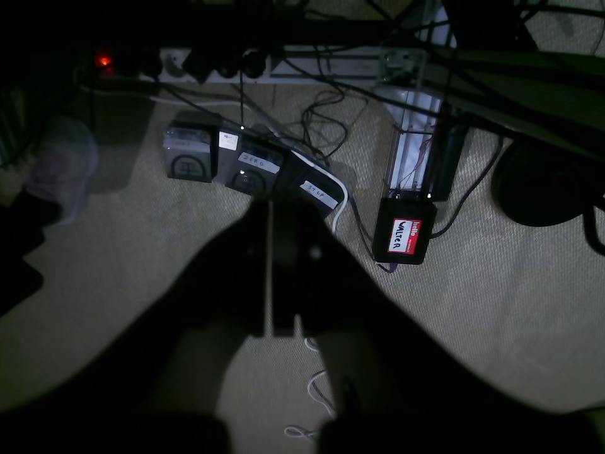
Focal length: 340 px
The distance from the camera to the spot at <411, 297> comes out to 87.6 cm.
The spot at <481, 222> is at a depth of 77.4 cm.
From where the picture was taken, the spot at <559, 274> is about 82.3 cm away.
